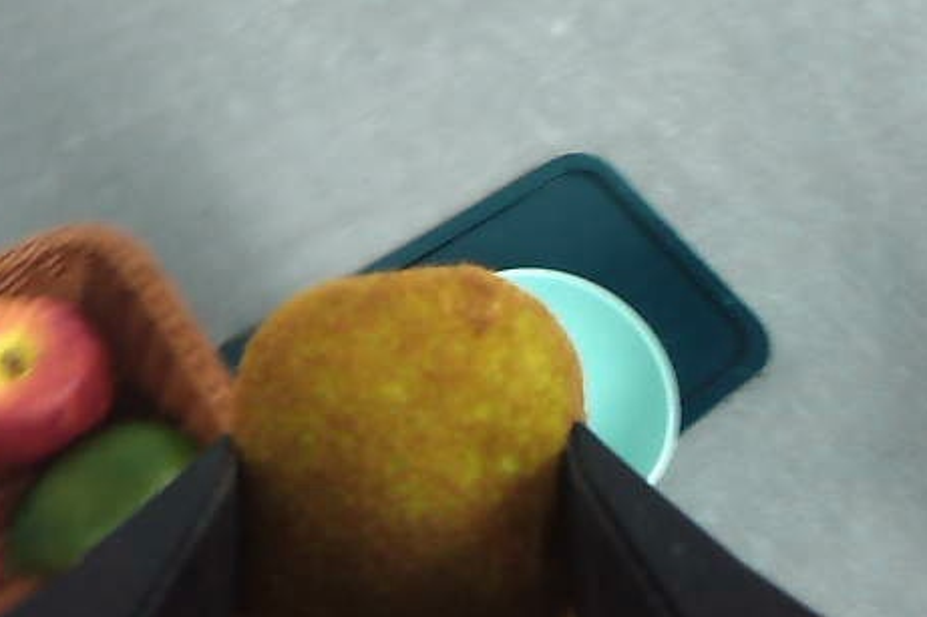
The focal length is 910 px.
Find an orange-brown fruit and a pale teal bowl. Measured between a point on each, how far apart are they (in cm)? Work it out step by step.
Orange-brown fruit: pixel (411, 398), depth: about 10.3 cm
Pale teal bowl: pixel (628, 378), depth: about 43.8 cm
Offset across the image: about 11.7 cm
Depth offset = 43.8 - 10.3 = 33.5 cm
Distance = sqrt(offset across the image^2 + depth offset^2) = sqrt(11.7^2 + 33.5^2) = 35.5 cm
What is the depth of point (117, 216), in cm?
50.0
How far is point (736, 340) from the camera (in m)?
0.493
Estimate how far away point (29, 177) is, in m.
0.507
